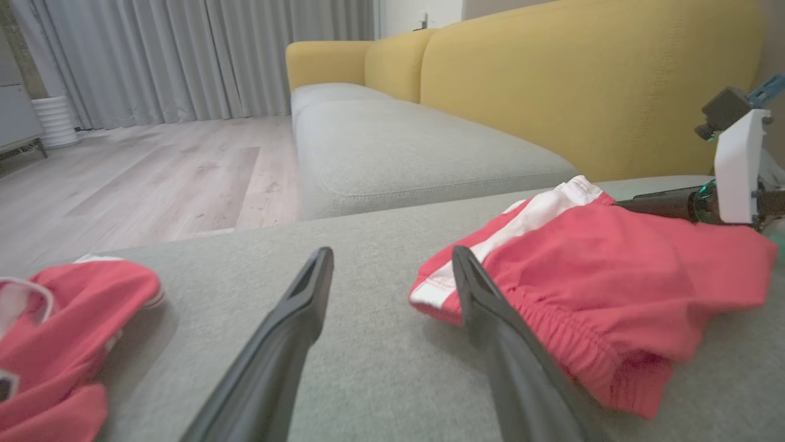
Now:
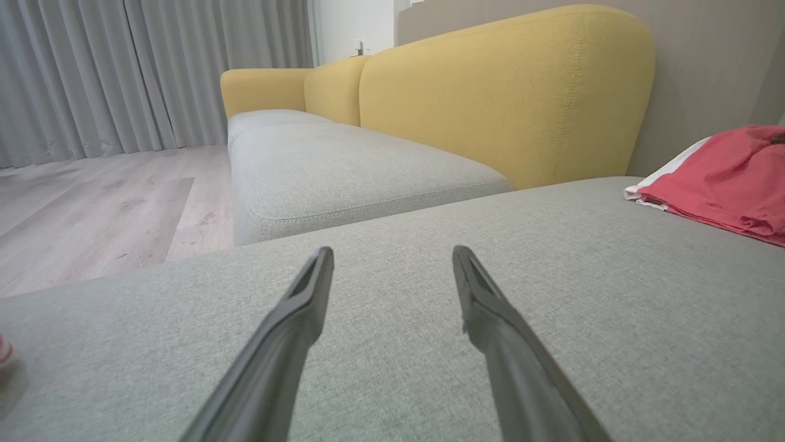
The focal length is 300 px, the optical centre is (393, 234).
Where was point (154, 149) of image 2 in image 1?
[224, 118]
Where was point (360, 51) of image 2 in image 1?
[425, 24]
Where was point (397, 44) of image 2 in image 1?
[465, 17]
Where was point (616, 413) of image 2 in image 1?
[675, 403]
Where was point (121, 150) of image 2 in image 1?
[195, 117]
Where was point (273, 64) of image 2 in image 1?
[335, 33]
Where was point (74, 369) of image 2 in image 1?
[214, 311]
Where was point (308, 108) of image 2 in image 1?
[367, 82]
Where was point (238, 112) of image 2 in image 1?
[301, 84]
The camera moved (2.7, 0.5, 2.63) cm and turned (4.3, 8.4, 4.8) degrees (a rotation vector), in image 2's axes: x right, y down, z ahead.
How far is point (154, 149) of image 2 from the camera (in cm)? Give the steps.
Same point in image 1: (224, 118)
Lens distortion: small
With the camera's turn undone = (224, 118) rotated by (-4.3, -8.4, -4.8) degrees = (157, 150)
Disparity in x = 157 - 154 = 3 px, too small to triangulate
Depth by eye ≈ 284.2 cm
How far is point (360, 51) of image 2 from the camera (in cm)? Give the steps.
Same point in image 1: (425, 24)
Lens distortion: small
With the camera's turn undone = (425, 24) rotated by (-4.3, -8.4, -4.8) degrees = (365, 56)
Disparity in x = 365 - 360 = 5 px, too small to triangulate
Depth by eye ≈ 206.1 cm
